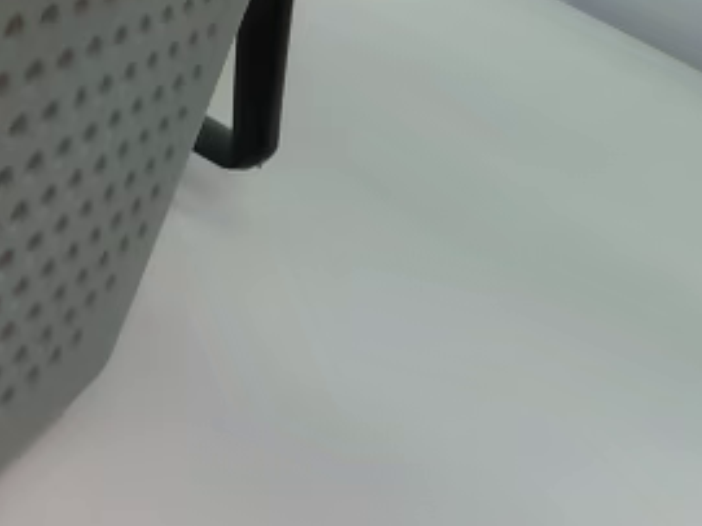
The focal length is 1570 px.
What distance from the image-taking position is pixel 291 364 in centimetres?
44.5

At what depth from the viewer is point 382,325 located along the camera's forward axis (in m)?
0.482

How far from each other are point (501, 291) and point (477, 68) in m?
0.219

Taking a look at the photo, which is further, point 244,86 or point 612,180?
point 612,180

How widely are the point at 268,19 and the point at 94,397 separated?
0.129 m

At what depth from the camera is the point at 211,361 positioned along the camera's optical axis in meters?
0.432

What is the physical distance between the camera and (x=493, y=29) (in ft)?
2.583

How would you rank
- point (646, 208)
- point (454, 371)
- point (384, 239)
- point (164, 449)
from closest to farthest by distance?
point (164, 449)
point (454, 371)
point (384, 239)
point (646, 208)

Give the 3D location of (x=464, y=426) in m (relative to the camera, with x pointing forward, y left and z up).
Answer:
(0.448, -0.032, -0.046)

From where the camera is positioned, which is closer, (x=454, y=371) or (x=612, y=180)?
(x=454, y=371)

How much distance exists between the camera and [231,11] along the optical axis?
340 millimetres

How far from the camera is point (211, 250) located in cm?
48.6

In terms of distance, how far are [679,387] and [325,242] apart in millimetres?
127

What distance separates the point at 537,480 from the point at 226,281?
0.110 m

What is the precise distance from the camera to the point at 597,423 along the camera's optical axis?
476 millimetres

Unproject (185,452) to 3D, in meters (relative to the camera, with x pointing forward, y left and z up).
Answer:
(0.392, 0.040, -0.046)

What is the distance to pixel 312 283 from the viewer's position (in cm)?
49.0

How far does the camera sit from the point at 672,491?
1.496 feet

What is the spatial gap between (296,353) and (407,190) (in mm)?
142

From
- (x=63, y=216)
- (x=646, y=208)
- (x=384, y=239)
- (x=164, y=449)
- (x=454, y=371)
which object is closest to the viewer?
(x=63, y=216)

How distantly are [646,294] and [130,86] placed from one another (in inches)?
12.22

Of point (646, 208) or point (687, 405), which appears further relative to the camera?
point (646, 208)

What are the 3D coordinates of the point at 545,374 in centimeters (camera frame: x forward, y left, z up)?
(49.1, -6.1, -3.5)
